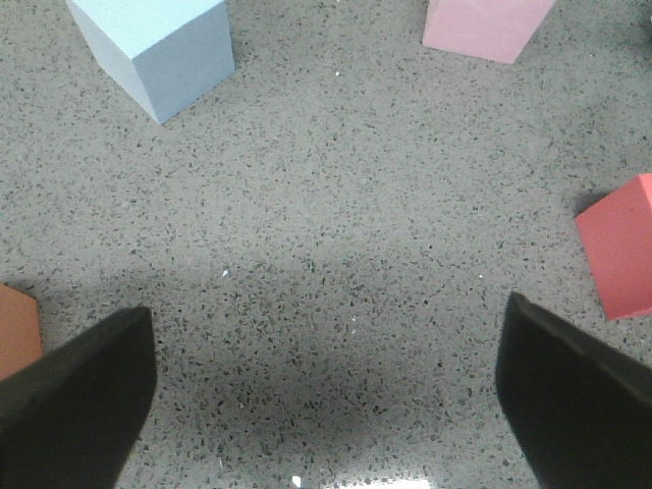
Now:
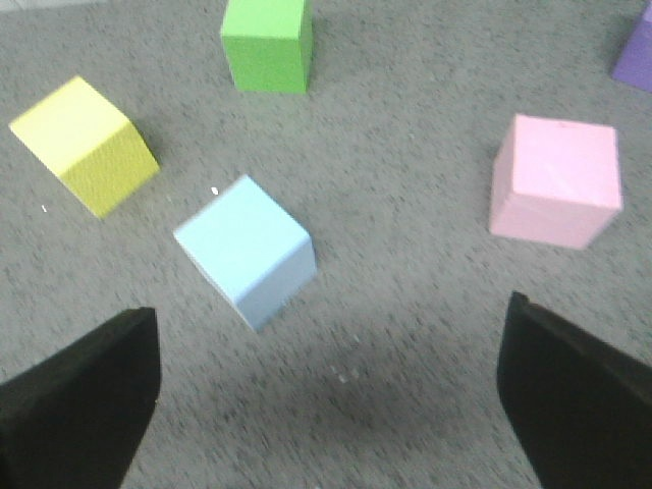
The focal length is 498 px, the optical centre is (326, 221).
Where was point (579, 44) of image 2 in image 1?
out of view
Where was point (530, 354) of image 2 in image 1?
on the gripper
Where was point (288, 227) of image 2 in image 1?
out of view
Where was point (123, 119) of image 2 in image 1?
out of view
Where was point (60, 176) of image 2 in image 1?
out of view
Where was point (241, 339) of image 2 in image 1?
[148, 136]
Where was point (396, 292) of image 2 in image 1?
[322, 98]
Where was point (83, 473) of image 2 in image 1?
on the gripper
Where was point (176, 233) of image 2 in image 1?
out of view
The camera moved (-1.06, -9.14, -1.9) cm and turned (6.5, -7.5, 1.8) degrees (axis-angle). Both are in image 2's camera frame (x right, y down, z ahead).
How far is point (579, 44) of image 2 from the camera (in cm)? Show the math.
Match in image 1: out of view, so can't triangulate
Depth by eye ≈ 43.8 cm
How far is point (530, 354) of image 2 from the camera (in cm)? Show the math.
Match in image 1: it moves with the camera, so can't triangulate
Depth by eye ≈ 9.0 cm
